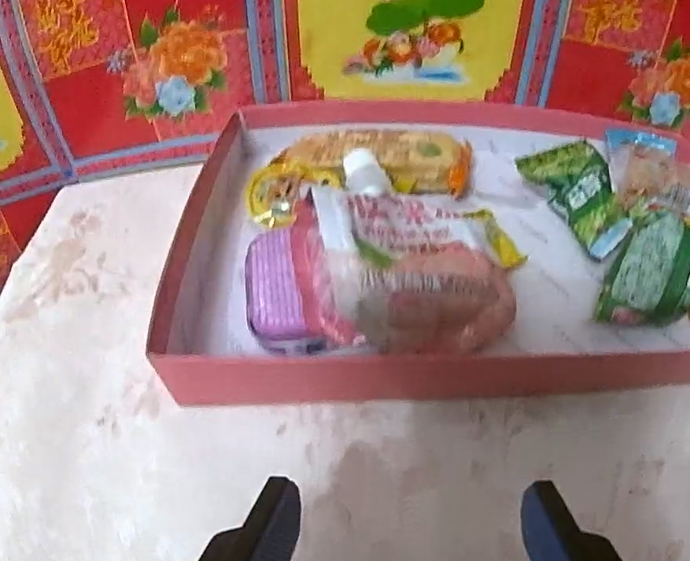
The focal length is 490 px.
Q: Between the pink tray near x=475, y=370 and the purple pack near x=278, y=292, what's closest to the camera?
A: pink tray
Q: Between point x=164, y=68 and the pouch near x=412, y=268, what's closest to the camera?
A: pouch near x=412, y=268
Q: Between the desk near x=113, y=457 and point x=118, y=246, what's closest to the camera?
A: desk near x=113, y=457
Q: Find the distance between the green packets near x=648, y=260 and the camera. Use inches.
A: 6.6
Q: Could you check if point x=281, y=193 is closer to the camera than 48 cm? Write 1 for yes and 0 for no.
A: 1
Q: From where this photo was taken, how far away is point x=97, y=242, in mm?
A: 239
